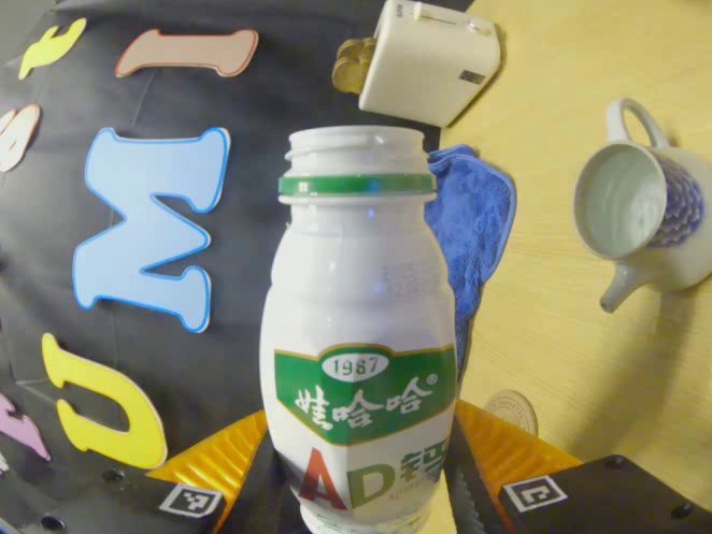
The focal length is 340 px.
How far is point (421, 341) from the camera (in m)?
0.080
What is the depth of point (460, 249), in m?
0.402
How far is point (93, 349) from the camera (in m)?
0.509
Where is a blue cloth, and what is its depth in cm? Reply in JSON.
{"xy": [469, 214], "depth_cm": 40.0}
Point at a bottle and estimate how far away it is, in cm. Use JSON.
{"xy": [359, 364], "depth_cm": 7.5}
